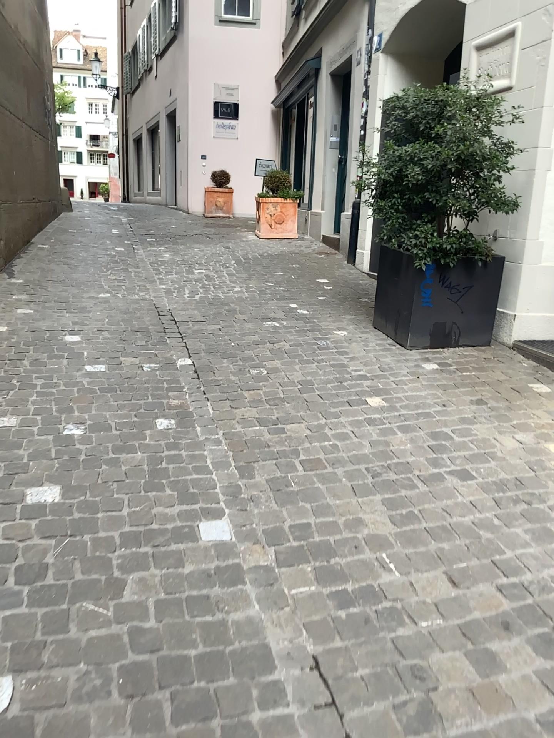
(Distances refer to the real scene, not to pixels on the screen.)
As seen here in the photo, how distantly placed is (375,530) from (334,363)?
165 cm

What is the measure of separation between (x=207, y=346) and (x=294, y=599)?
234 cm

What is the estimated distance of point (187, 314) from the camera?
4.68 metres

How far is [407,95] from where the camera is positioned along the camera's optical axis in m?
3.97

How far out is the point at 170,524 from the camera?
215 cm

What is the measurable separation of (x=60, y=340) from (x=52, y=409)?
1041mm

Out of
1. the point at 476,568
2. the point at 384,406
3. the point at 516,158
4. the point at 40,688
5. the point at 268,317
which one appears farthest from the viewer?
the point at 268,317

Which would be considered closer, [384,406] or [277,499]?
[277,499]

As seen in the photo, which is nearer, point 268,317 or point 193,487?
point 193,487

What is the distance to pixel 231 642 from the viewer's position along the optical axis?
1676 mm

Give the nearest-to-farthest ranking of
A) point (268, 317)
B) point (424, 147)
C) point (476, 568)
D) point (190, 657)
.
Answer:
point (190, 657), point (476, 568), point (424, 147), point (268, 317)

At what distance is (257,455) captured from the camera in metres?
2.65

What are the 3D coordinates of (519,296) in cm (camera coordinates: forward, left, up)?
(405, -161, 42)

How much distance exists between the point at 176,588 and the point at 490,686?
0.91 meters

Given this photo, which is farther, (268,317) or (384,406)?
(268,317)

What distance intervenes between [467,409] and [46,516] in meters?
2.05

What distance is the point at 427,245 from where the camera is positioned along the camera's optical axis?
3.68 m

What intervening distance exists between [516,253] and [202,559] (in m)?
3.05

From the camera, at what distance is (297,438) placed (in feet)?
9.23

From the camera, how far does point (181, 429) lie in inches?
112

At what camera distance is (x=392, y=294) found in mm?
4094

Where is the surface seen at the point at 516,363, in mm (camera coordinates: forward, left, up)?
(3787, -1486, -15)

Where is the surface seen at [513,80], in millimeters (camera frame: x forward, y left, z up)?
(3961, -1536, 1811)
